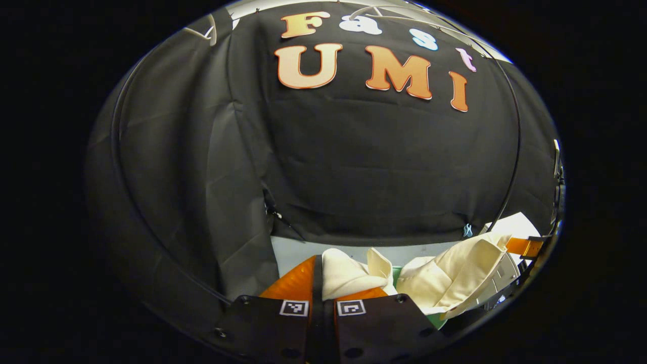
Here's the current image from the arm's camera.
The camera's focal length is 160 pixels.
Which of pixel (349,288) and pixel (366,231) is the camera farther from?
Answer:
pixel (366,231)
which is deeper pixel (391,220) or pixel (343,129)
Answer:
pixel (391,220)
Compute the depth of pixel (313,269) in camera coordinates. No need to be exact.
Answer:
119 mm
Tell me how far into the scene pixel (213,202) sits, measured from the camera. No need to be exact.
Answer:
549 mm
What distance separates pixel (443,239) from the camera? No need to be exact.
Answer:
913 mm
